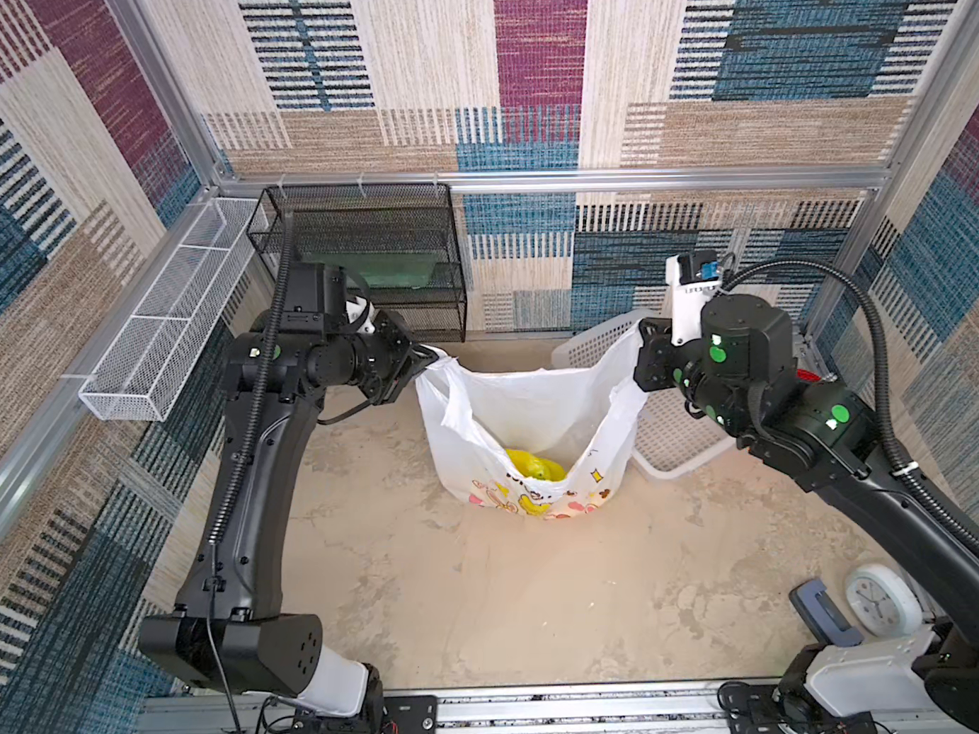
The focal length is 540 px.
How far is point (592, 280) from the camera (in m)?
1.17
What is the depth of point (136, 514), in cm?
76.7
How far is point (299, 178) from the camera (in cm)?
94.4
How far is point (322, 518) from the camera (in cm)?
96.0
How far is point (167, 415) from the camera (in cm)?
67.7
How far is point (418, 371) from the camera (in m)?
0.67
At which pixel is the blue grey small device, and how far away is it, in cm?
(805, 593), 84.0 cm
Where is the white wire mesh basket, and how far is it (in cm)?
(139, 376), 71.3 cm
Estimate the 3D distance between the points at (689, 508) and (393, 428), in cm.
58.5
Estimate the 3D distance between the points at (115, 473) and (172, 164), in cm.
49.1
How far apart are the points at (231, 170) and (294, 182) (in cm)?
11.7
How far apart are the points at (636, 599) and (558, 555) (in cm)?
14.3
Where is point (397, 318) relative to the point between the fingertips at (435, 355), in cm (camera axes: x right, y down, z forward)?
-2.9, -3.8, -8.5
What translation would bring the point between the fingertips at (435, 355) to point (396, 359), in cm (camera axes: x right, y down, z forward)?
-2.7, 1.0, -9.8
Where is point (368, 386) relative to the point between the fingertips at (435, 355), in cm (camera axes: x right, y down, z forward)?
-6.8, 4.1, -7.1
